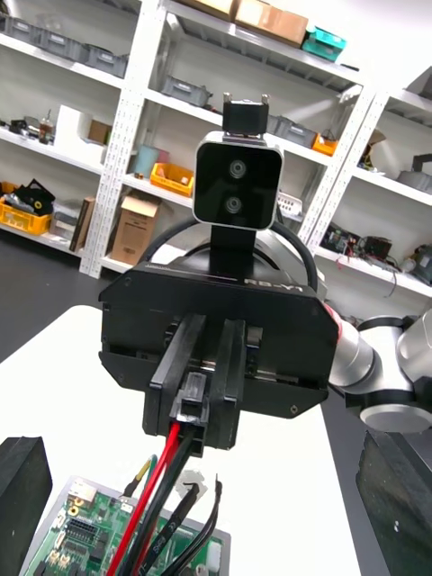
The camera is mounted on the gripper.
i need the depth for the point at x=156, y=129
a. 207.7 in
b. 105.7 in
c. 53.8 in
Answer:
b
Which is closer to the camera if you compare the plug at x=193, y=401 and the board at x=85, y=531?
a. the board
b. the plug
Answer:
b
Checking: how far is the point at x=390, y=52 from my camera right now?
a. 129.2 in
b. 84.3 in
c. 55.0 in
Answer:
b
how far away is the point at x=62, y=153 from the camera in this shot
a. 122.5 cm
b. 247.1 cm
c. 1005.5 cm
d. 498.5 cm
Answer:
b
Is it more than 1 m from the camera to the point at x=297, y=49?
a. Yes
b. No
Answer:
a
